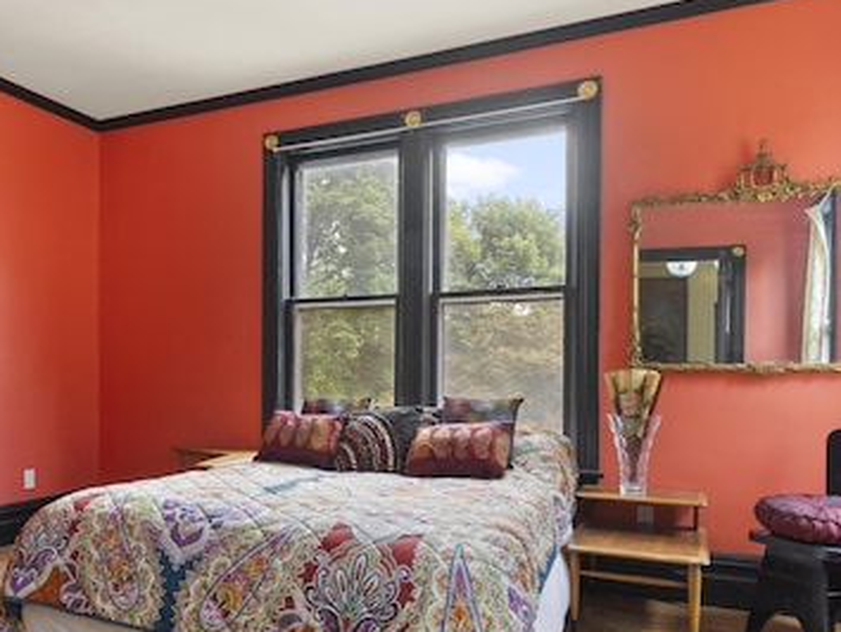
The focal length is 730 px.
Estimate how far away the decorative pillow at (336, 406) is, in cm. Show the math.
Opposite edges: (302, 404), (370, 406)
Actual size ≈ 36.4 cm
Size in pixels = sqrt((370 - 302)^2 + (406 - 404)^2) = 68 px
Depth = focal length * actual size / size in pixels = 730 * 36.4 / 68 = 390.8 cm
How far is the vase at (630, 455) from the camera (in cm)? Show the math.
Opposite edges: (634, 416), (632, 495)
Actual size ≈ 34.1 cm
Size in pixels = sqrt((634 - 632)^2 + (495 - 416)^2) = 79 px
Depth = focal length * actual size / size in pixels = 730 * 34.1 / 79 = 315.1 cm
